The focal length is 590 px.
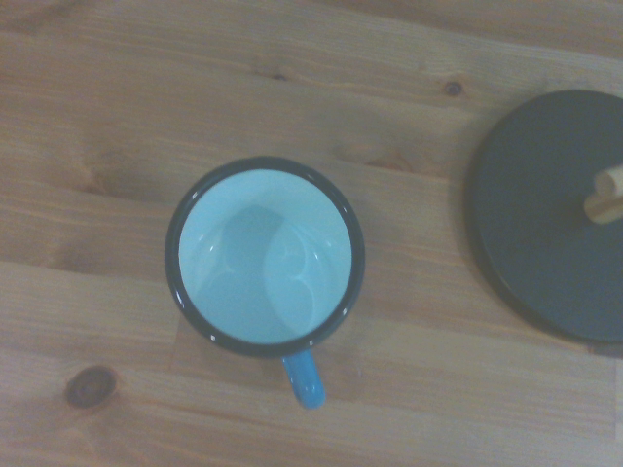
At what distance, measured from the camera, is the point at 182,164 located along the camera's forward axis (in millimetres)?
352

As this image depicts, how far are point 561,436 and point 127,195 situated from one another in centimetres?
28.5

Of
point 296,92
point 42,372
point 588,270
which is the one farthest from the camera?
point 296,92

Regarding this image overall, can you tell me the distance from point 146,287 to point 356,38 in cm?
20.6

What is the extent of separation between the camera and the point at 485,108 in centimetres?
37.9

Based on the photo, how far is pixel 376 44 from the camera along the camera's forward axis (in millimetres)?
383

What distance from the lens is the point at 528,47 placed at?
392 millimetres

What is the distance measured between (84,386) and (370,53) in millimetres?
263

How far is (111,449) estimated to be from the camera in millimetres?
312

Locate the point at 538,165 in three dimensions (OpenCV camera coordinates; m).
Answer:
(0.138, -0.045, 0.357)

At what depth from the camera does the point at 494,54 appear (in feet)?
1.275

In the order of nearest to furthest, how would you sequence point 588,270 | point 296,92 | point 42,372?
1. point 42,372
2. point 588,270
3. point 296,92

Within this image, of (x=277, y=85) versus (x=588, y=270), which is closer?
(x=588, y=270)

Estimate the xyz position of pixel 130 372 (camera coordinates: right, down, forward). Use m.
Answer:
(-0.097, 0.072, 0.322)

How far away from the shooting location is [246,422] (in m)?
0.322

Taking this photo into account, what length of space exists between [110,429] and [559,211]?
0.922ft

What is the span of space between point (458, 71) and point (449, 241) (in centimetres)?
11.4

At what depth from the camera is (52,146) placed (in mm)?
348

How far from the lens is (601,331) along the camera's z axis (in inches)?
13.34

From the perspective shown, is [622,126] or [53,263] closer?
[53,263]

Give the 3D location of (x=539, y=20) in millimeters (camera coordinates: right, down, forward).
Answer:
(154, -147, 398)

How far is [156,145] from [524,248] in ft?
0.739

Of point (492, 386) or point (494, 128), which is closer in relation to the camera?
point (492, 386)
